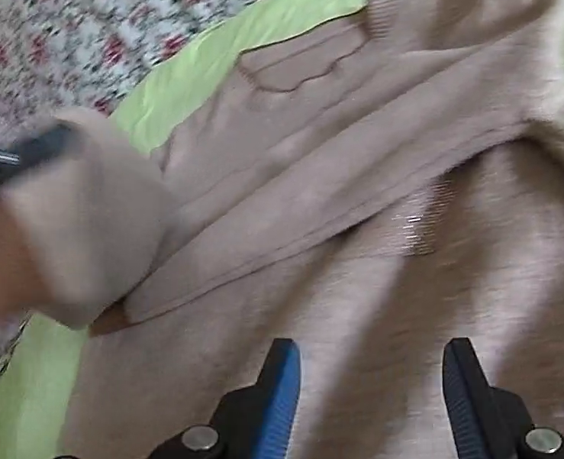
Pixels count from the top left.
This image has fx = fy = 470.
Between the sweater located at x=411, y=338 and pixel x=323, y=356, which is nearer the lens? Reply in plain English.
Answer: The sweater located at x=411, y=338 is the nearer one.
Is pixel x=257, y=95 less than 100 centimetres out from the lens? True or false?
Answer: true
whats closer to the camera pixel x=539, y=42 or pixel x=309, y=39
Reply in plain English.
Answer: Pretty sure it's pixel x=539, y=42.
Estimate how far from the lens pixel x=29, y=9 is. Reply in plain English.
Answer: 56.5 centimetres, roughly.
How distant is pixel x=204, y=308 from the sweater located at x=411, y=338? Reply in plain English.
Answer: Just about 17.4 centimetres.
